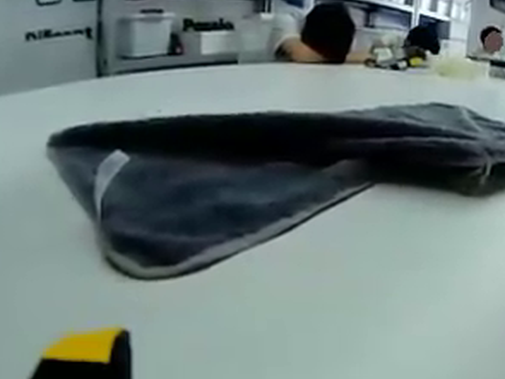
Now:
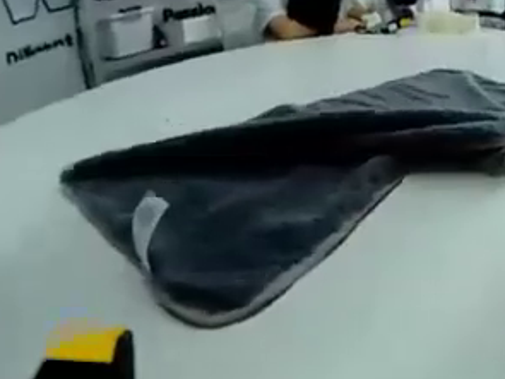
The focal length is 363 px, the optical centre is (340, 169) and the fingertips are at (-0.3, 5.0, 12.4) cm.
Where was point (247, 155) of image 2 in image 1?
[224, 143]
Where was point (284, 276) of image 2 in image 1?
[227, 245]
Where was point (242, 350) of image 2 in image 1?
[175, 304]
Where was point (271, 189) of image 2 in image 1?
[240, 174]
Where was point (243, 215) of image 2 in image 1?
[206, 190]
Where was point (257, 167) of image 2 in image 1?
[233, 155]
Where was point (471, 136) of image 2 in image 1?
[445, 151]
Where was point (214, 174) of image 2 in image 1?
[192, 156]
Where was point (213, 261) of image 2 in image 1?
[163, 223]
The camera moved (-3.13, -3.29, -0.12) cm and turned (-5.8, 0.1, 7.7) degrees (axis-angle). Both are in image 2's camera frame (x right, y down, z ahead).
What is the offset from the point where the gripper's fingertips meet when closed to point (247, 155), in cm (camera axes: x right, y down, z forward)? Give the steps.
In image 1: (224, 143)
Lens distortion: small
With the camera's turn undone = (224, 143) rotated by (5.8, -0.1, -7.7) degrees = (217, 122)
Disparity in y = 122 - 155 = -33 px
Pixels from centre = 122 - 169 = -47 px
Depth = (focal length * move down - pixels from centre * move ahead) / disparity = (363 * (-3.29) - (-47) * (-0.12)) / (-33) = (-1194.27 - 5.64) / (-33) = -1199.91 / (-33) = 36.4 cm
Right of the camera ~ -9.5 cm
Down from the camera ~ -1.5 cm
From the fingertips = (right, down, depth) - fingertips = (-9.5, -1.5, 36.4) - (-0.3, 5.0, 12.4) = (-9.2, -6.5, 24.0) cm
Between the fingers? no
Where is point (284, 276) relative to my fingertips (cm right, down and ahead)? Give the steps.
In image 1: (227, 245)
Lens distortion: small
With the camera's turn undone = (227, 245) rotated by (5.8, -0.1, -7.7) degrees = (237, 222)
Disparity in y = 222 - 276 = -54 px
Pixels from centre = 222 - 169 = 53 px
Depth = (focal length * move down - pixels from centre * move ahead) / disparity = (363 * (-3.29) - 53 * (-0.12)) / (-54) = (-1194.27 - (-6.36)) / (-54) = -1187.91 / (-54) = 22.0 cm
Right of the camera ~ -3.5 cm
Down from the camera ~ 6.7 cm
From the fingertips = (right, down, depth) - fingertips = (-3.5, 6.7, 22.0) - (-0.3, 5.0, 12.4) = (-3.2, 1.7, 9.6) cm
Between the fingers? no
